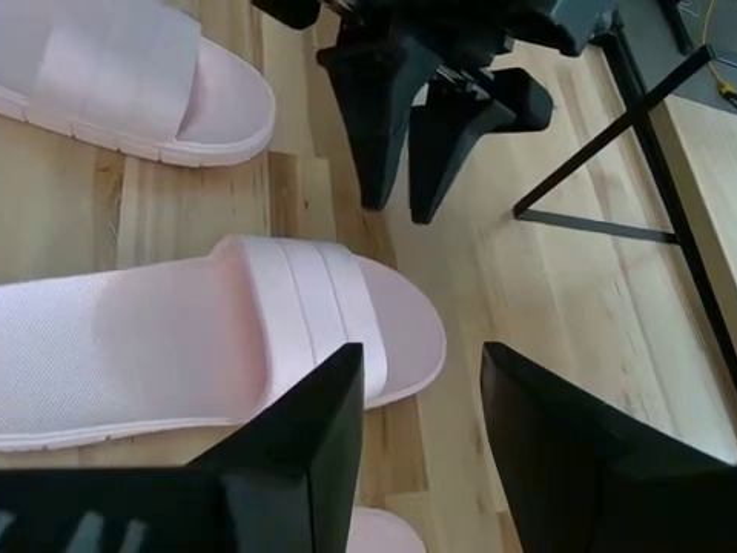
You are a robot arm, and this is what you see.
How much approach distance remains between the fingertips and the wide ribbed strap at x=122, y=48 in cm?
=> 19.6
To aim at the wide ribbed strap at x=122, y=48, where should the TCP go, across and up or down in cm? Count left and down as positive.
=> (15.1, -7.9)
